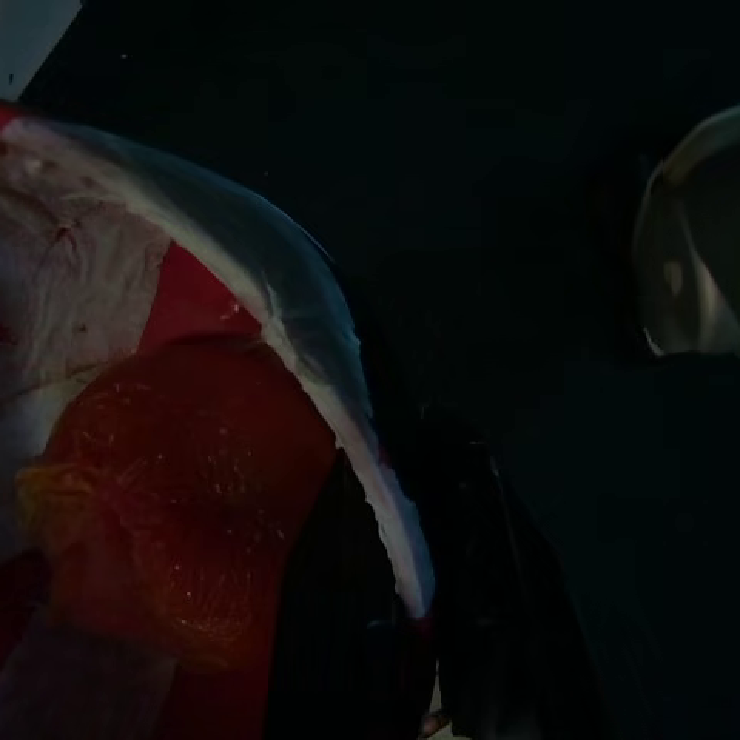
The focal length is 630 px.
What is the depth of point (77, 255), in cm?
11.3
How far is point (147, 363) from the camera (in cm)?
11.2
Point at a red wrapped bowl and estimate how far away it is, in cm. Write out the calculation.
Pixel: (107, 464)
Edges: (121, 637), (219, 338)
Size in pixels = √((219 − 121)² + (637 − 338)²) = 315 px
Physical size ≈ 5.7 cm
Depth = focal length × physical size ÷ size in pixels = 630 × 5.7 ÷ 315 = 11.4 cm
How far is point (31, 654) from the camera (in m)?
0.121
